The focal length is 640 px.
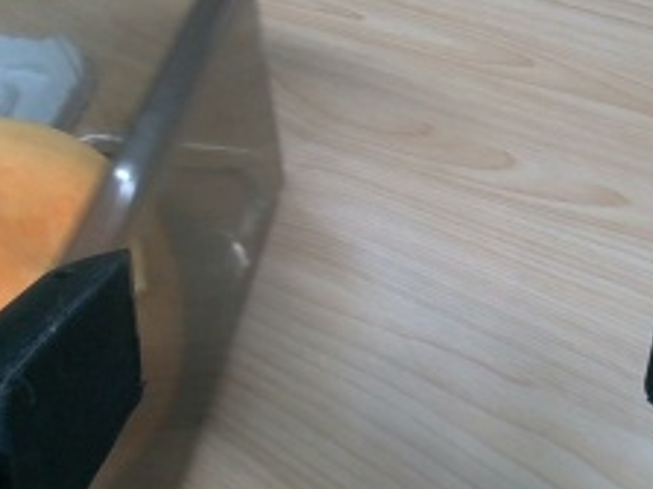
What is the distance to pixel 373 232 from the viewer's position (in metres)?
0.278

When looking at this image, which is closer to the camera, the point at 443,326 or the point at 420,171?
the point at 443,326

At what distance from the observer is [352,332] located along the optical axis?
0.254m

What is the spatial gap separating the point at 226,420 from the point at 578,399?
12.9 centimetres

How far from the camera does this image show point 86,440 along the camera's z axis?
0.079 meters

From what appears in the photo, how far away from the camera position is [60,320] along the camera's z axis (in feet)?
0.243

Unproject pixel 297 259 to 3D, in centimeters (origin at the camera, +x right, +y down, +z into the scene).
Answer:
(-1.3, 0.6, 27.6)

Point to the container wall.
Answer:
(209, 156)

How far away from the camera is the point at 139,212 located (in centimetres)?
14.0

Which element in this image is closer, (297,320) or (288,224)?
(297,320)

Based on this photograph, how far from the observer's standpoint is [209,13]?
0.169 m

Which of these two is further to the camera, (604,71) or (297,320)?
(604,71)

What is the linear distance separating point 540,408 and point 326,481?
3.18 inches

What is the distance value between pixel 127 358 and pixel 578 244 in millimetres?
215

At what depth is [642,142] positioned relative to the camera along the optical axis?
284 millimetres

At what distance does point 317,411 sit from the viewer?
0.238 m

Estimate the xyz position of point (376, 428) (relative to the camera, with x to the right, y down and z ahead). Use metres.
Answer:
(0.018, 0.067, 0.231)

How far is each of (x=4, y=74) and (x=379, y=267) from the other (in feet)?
0.852
